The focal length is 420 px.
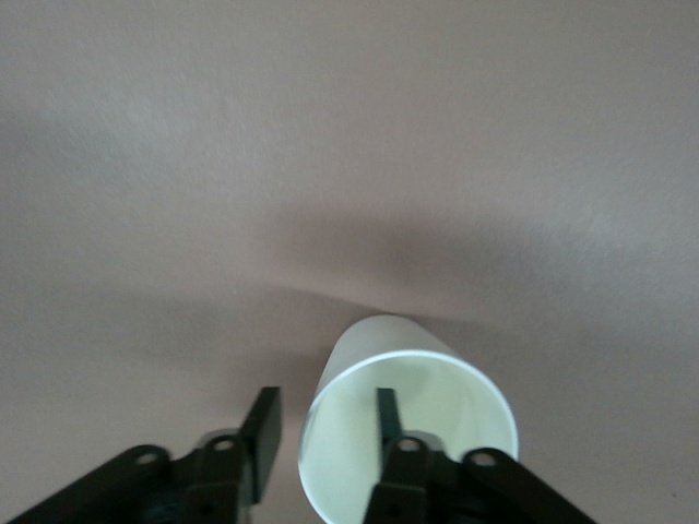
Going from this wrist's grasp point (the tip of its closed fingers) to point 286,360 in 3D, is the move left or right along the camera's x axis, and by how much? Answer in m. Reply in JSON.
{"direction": "left", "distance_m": 0.025}

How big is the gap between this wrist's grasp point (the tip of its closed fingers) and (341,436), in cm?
3.6

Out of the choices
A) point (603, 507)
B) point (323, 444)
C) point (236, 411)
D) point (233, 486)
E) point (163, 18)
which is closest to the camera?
point (233, 486)

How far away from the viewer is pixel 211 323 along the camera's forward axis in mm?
219

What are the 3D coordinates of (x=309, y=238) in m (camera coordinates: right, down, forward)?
(-0.022, -0.014, 0.215)

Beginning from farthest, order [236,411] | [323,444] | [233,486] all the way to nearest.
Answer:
[236,411], [323,444], [233,486]

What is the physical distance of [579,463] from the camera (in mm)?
246

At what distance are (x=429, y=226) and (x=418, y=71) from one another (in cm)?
7.6

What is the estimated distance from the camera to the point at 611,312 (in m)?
0.231

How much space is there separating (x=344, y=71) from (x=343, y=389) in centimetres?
16.2

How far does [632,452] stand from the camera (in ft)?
0.809

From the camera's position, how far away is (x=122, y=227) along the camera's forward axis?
0.208m

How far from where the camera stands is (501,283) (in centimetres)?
22.5

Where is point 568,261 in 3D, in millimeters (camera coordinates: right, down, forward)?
(115, -3, 225)

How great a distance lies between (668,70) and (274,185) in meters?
0.206

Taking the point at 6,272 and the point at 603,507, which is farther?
the point at 603,507

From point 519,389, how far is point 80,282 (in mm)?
239

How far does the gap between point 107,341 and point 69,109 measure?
0.115 metres

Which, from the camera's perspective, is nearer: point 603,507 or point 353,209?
point 353,209

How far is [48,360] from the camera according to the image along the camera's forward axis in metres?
0.217

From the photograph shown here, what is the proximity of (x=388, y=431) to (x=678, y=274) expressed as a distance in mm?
201

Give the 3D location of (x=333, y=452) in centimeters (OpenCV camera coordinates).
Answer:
(-0.8, 7.8, 17.8)

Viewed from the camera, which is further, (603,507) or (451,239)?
(603,507)

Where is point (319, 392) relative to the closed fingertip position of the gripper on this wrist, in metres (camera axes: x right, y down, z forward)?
(-0.001, -0.019, -0.019)

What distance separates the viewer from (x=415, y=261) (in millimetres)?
220

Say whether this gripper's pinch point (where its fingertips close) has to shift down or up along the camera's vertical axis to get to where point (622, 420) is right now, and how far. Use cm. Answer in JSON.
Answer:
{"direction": "down", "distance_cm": 2.7}

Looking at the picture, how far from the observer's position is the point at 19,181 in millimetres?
202
